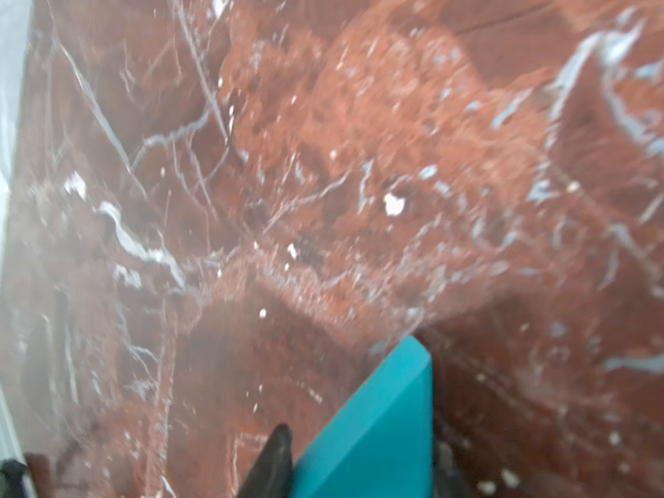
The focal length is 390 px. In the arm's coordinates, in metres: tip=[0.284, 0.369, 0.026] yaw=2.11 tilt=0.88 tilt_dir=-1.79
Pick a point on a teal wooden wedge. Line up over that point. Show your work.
Teal wooden wedge: at (367, 483)
Going straight down, the gripper lands at: (383, 423)
Error right in the picture: about 0.018 m (measured in the arm's xy plane; from this camera angle, the point appears left of the landing spot)
Error up in the picture: about 0.003 m
Picture right, in the arm's axes = (cos(yaw), sin(yaw)) = (cos(2.11), sin(2.11)) = (-0.513, 0.858)
Picture up, in the arm's axes = (-sin(yaw), cos(yaw)) = (-0.858, -0.513)
Move = error right * picture right + error up * picture up = 0.018 * (-0.513, 0.858) + 0.003 * (-0.858, -0.513) = (-0.012, 0.014) m
Target = tip + move = (0.284, 0.369) + (-0.012, 0.014) = (0.272, 0.383) m
Distance to move = sqrt((-0.012)^2 + 0.014^2) = 0.018 m
Lined up before moving (within 0.02 m)? 0.018 < 0.02, so yes
